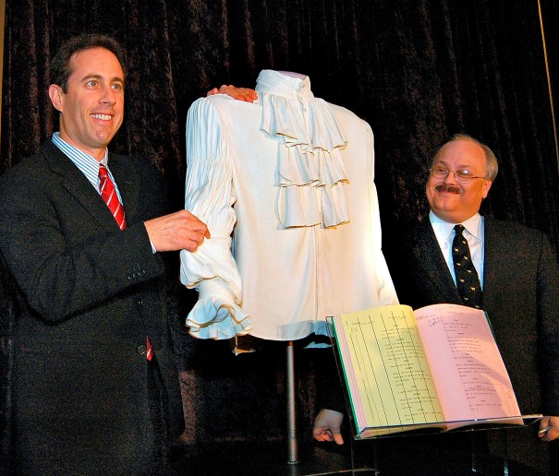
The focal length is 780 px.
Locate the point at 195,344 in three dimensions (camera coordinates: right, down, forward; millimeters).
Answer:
(-326, 413, 3016)

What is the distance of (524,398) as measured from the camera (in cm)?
250

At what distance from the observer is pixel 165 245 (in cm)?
191

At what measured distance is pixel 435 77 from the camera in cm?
377

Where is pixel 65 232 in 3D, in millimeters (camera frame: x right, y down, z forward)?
(-547, -13, 1986)

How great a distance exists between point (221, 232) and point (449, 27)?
2.31 meters

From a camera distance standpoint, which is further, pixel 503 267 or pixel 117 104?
pixel 503 267

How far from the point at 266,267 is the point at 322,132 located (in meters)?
0.44

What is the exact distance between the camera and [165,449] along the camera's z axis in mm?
2485

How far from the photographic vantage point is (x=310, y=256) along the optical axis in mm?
2204

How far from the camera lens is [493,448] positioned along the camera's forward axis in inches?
98.2

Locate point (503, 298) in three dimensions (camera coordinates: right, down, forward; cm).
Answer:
(73, 20, 255)

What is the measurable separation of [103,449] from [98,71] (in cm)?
104

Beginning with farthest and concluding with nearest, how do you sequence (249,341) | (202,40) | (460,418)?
(202,40) → (249,341) → (460,418)

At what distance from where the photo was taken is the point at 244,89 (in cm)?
229

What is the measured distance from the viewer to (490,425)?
1843mm

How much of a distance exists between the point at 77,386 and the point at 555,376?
1.50 meters

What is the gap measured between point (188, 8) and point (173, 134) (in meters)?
0.57

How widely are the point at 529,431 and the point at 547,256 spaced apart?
60 cm

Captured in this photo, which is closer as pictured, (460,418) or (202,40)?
(460,418)

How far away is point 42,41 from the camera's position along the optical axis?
2.94m

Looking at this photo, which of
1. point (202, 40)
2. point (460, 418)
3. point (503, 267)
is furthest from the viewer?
point (202, 40)

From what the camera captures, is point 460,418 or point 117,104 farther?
point 117,104
